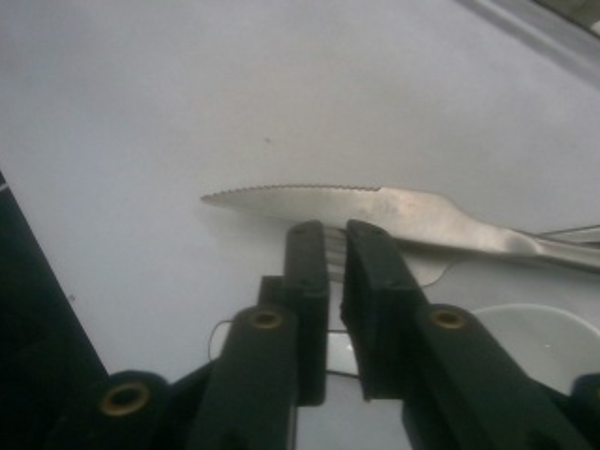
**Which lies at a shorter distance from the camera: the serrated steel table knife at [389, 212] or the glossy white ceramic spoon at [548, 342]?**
The glossy white ceramic spoon

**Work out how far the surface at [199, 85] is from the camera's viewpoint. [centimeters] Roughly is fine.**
Approximately 21 cm

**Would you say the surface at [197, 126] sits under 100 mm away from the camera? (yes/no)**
No

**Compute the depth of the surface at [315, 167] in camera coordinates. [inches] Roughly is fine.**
Approximately 7 in

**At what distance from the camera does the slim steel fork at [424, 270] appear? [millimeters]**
Approximately 159 mm

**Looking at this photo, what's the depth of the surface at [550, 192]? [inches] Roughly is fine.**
Approximately 7 in

